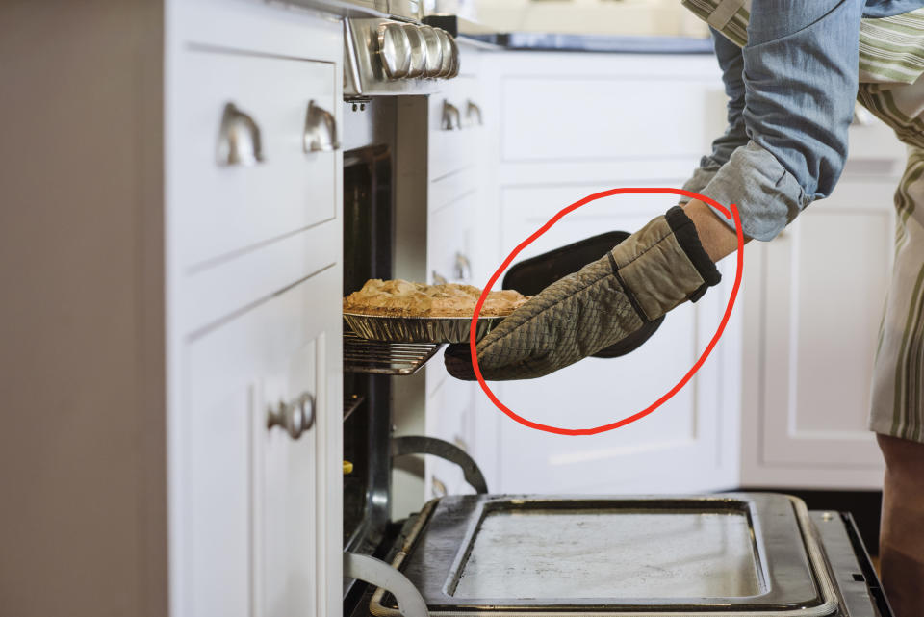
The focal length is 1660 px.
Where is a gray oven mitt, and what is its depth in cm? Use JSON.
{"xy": [595, 304], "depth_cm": 186.1}
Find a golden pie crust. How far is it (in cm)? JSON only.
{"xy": [428, 299], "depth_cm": 199.7}
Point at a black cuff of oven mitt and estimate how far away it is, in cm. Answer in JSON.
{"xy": [693, 250], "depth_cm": 182.8}
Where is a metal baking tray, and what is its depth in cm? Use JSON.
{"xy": [419, 328], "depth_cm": 196.4}
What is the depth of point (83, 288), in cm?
144.3
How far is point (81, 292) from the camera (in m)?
1.444
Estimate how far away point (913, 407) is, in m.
2.165
